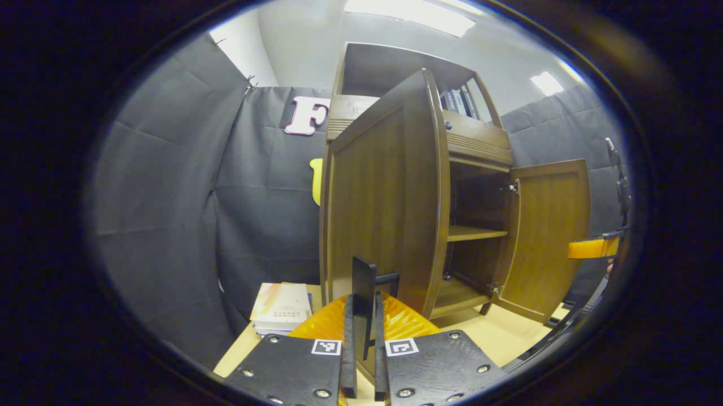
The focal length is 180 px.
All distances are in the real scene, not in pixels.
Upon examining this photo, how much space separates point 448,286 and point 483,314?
229 millimetres

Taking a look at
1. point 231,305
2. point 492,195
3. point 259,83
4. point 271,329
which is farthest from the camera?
point 259,83

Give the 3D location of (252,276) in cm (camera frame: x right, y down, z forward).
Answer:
(-55.6, 42.1, 74.2)

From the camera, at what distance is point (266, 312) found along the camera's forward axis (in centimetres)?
37.8

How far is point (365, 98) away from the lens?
38.6 centimetres

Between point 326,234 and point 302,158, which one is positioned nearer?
point 326,234

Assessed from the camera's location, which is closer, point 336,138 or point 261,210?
point 336,138

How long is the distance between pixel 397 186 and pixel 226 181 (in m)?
0.92

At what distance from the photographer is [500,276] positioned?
1.417ft

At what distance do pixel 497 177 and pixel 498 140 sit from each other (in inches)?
6.18

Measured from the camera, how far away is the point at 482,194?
0.60m

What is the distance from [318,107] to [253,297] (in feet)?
4.36

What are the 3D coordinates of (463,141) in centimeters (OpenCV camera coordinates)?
(28.3, -19.6, 40.4)

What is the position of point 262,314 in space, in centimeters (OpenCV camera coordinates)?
(-27.2, 34.9, 35.7)

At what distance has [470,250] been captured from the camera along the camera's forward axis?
0.65 m

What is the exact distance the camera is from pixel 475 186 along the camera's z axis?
0.64 metres

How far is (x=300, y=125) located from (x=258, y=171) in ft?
1.31

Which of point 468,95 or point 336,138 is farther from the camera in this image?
point 468,95

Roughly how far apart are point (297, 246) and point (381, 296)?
825 mm

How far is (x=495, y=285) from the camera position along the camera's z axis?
0.44m

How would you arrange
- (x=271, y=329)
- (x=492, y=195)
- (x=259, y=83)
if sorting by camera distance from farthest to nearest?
(x=259, y=83) → (x=492, y=195) → (x=271, y=329)

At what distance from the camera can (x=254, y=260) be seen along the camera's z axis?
76.0cm

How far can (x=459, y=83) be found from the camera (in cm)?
59.4
